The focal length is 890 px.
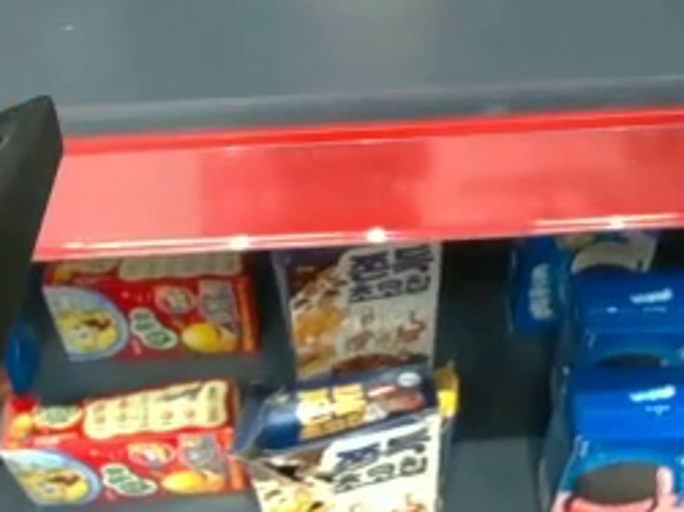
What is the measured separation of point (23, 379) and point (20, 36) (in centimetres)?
42.4

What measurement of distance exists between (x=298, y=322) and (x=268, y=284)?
103 millimetres

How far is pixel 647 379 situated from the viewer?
54.8 centimetres

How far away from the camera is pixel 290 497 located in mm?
536

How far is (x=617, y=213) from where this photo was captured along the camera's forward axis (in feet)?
0.983

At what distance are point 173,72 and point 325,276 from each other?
1.002 feet

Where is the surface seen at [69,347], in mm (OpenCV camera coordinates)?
(-211, 70, 691)

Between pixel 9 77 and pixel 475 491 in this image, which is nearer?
pixel 9 77

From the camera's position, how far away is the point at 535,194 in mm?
293

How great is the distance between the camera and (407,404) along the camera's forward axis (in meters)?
0.512

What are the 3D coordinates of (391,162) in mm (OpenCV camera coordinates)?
(15, -30, 284)

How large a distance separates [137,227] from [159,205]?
1.1 cm

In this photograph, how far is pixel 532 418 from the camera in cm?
67.6

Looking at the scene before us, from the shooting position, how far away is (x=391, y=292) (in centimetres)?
60.6

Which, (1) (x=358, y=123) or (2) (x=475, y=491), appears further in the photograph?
(2) (x=475, y=491)

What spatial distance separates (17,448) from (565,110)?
1.439 ft

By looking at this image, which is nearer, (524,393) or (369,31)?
(369,31)

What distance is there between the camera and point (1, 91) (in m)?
0.289

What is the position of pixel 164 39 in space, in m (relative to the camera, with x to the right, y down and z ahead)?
(-0.063, -0.076, 0.306)

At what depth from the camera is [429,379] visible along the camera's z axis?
20.44 inches

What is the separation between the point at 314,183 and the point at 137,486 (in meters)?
0.409
